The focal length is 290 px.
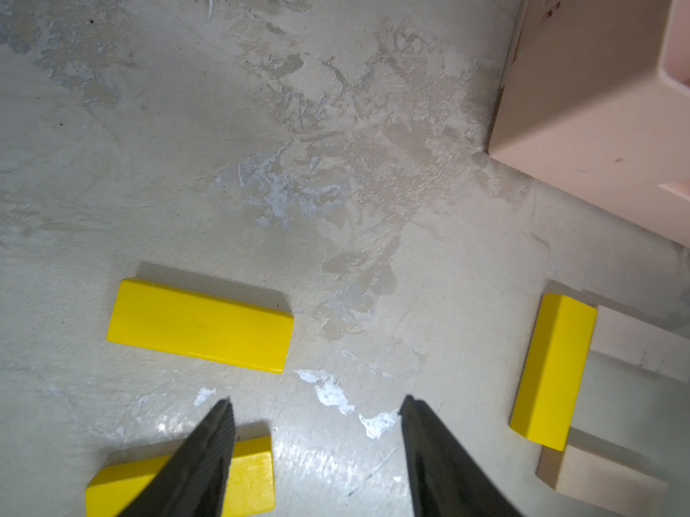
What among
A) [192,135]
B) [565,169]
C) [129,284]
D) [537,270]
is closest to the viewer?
[129,284]

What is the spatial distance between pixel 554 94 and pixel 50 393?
0.995 ft

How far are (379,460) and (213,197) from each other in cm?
18.1

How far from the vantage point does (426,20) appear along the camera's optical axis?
7.89 inches

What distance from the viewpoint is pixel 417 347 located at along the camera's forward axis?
0.192 meters

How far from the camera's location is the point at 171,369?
0.520 ft

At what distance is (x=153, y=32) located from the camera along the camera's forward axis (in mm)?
160

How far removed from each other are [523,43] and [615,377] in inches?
9.09

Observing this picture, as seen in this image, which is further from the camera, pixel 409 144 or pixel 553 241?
pixel 553 241

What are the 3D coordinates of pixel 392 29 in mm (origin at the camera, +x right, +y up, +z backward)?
(32, 145, -195)

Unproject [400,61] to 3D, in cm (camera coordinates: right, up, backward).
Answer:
(3.7, 12.4, -19.5)

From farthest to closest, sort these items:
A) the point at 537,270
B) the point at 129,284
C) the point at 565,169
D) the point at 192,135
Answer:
the point at 537,270
the point at 565,169
the point at 192,135
the point at 129,284

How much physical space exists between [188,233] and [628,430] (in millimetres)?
328

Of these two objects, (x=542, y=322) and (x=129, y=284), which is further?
(x=542, y=322)

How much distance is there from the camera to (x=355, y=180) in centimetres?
18.5

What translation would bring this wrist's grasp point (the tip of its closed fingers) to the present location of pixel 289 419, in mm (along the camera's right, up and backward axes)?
(-28, -41, -76)

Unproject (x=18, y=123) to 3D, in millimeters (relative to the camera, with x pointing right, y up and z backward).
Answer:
(-175, 68, -143)

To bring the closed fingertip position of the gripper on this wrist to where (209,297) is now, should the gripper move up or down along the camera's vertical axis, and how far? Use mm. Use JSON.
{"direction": "up", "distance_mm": 29}

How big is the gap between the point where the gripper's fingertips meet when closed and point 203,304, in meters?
0.091

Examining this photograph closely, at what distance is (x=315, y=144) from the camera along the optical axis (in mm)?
180

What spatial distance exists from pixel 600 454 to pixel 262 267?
0.258m

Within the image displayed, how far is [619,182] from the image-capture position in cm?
18.5

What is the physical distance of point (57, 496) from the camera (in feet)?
0.470

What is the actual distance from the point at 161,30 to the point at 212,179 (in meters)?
0.087

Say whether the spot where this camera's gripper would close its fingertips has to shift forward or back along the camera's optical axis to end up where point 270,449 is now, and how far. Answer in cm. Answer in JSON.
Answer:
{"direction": "forward", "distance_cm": 6.4}

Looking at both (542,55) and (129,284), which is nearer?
(129,284)

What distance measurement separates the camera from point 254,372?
16.9 cm
